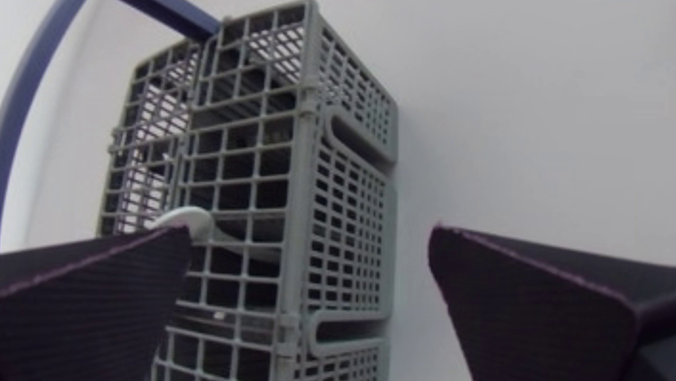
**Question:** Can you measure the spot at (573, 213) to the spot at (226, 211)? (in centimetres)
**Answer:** 19.0 centimetres.

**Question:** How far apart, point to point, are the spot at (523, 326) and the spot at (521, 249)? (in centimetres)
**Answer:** 1.4 centimetres.

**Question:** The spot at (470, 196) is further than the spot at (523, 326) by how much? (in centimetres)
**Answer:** 19.0 centimetres.

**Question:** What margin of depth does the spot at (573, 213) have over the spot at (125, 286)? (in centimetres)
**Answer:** 15.3 centimetres.

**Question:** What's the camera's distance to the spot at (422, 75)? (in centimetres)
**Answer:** 29.8 centimetres.

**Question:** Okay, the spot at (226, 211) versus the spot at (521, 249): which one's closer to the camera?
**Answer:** The spot at (521, 249).

